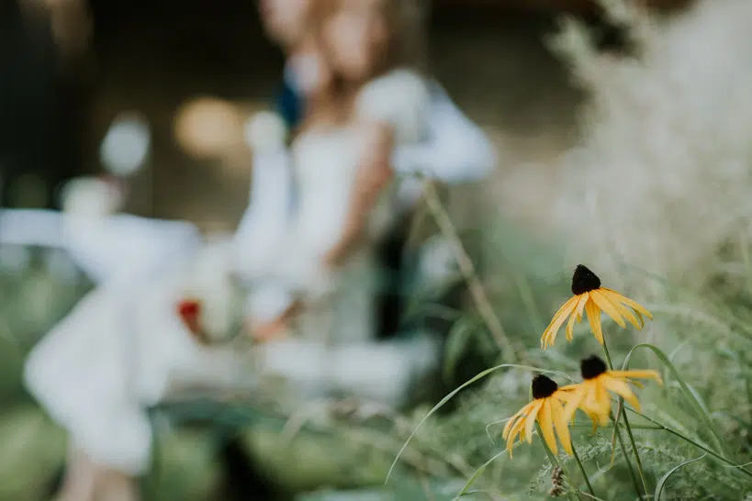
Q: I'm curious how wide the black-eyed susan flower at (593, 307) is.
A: approximately 6.0 cm
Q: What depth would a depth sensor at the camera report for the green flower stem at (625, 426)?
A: approximately 71.0 cm
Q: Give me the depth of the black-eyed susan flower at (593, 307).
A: approximately 70.3 cm
